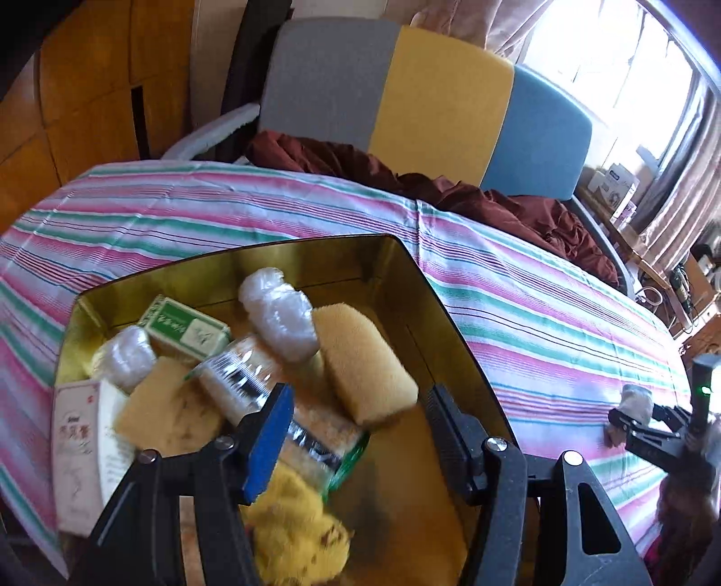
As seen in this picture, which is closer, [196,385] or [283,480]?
[283,480]

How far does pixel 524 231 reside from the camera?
1.280ft

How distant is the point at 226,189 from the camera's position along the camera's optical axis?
1.028ft

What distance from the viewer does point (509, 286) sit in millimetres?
300

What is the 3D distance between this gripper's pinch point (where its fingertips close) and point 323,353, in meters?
0.03

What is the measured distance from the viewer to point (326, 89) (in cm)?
63.0

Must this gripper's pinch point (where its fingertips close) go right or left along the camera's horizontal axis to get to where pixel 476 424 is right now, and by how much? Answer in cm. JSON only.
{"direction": "right", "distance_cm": 4.1}

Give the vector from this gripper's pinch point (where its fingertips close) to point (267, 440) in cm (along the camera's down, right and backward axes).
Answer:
(0.7, -3.0, 4.8)

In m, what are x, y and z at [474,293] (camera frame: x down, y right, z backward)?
(-0.023, 0.123, -0.275)

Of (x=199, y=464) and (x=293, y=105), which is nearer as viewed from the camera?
(x=199, y=464)

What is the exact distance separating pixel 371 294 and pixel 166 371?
0.580 ft

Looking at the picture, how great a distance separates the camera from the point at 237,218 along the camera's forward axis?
0.924 feet

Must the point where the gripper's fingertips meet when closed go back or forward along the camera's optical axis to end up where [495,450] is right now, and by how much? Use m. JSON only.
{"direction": "back", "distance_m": 0.062}

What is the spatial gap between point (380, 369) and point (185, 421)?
0.12 m

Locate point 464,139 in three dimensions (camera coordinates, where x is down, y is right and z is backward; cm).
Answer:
(-54.3, 32.9, -68.7)

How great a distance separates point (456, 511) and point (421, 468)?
4.5 cm

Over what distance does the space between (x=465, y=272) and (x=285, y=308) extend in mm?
210

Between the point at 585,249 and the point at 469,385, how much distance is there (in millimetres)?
696

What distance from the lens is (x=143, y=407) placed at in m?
0.12

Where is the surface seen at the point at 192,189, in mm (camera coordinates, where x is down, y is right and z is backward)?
(-175, -232, -307)

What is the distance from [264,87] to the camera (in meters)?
0.63

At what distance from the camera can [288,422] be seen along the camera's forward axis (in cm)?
10.5

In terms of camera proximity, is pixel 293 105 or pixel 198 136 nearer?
pixel 198 136

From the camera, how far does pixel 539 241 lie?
394mm

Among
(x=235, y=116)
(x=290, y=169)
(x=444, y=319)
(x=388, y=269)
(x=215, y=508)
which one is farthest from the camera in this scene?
(x=235, y=116)

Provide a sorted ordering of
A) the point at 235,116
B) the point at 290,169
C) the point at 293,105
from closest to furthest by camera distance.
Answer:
the point at 290,169 → the point at 235,116 → the point at 293,105

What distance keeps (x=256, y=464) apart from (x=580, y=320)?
42.2cm
